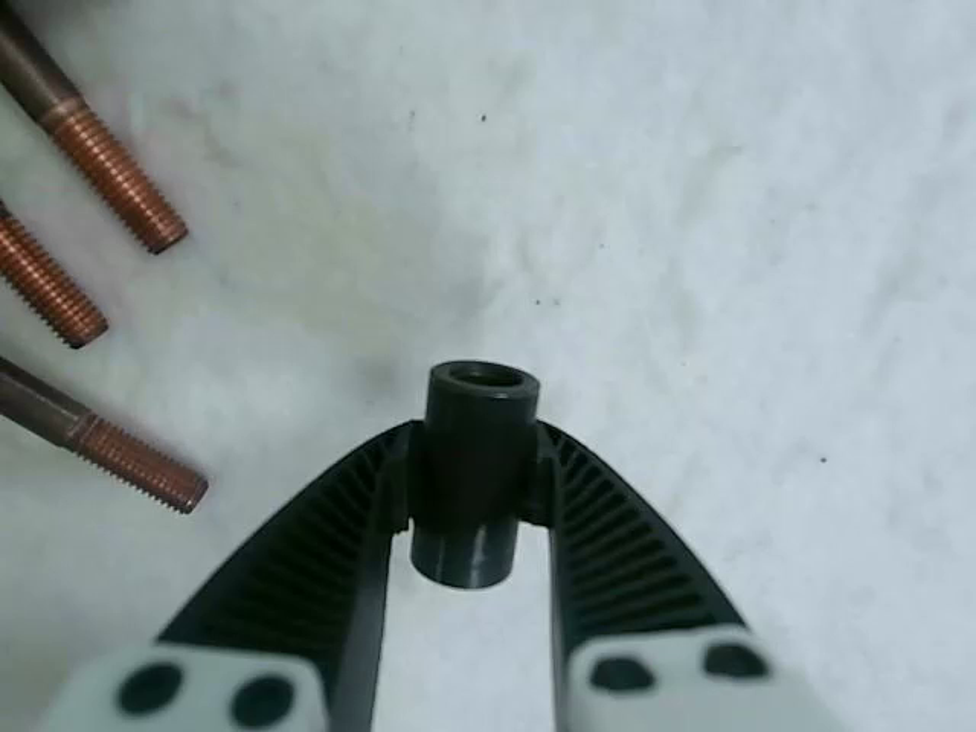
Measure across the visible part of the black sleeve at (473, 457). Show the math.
Physical size: about 4.3 cm
Edges: (467, 589), (479, 362)
Apparent size = sqrt((479 - 467)^2 + (589 - 362)^2) = 227 px
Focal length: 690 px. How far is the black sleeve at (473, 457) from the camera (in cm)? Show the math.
Distance = focal length * physical size / apparent size = 690 * 4.3 / 227 = 13.1 cm
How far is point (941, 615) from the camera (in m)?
0.174
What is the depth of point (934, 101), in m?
0.139
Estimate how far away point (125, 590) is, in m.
0.165
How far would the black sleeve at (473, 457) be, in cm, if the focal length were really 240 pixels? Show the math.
Distance = focal length * physical size / apparent size = 240 * 4.3 / 227 = 4.5 cm
